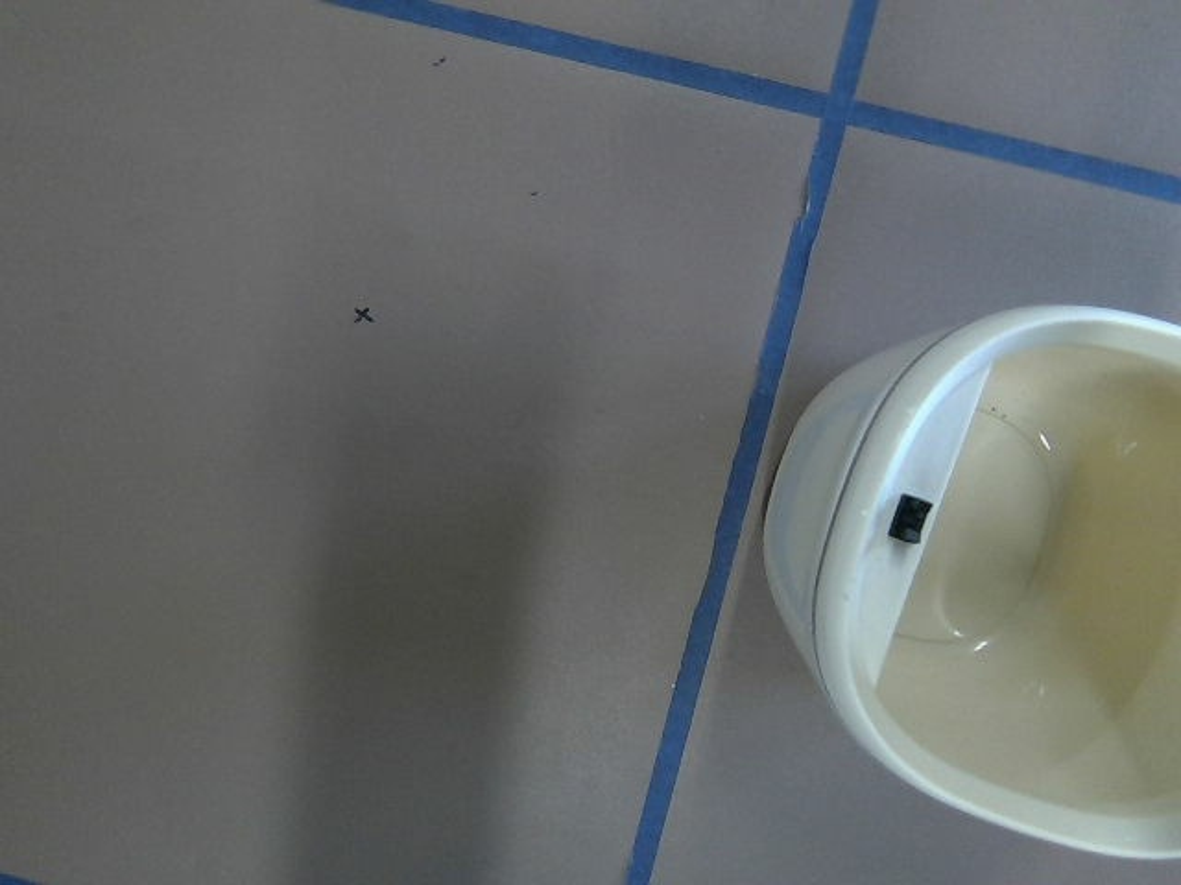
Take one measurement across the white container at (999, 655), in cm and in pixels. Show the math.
Physical size ≈ 12.5 cm
Edge pixels: (972, 323), (972, 812)
Size in the image = 812 - 323 = 489 px
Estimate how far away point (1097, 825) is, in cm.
22.8
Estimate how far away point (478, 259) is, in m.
0.349
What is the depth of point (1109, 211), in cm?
34.1
